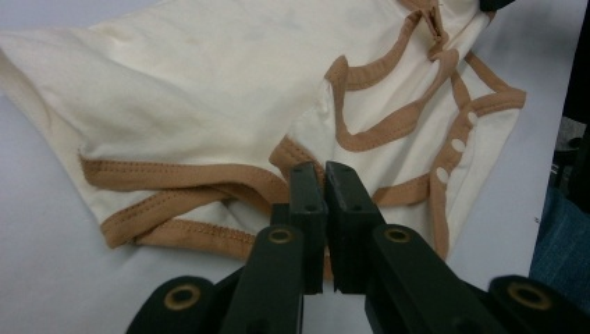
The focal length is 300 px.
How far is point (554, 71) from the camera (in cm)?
24.5
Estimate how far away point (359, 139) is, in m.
0.162
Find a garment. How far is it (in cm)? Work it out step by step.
Location: (209, 89)
Endpoints: (38, 129), (511, 129)
Apparent span = 511 − 38 = 473 px
Real span ≈ 26.2 cm
Depth = focal length × real span ÷ apparent span = 300 × 26.2 ÷ 473 = 16.6 cm
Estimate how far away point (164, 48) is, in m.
0.173
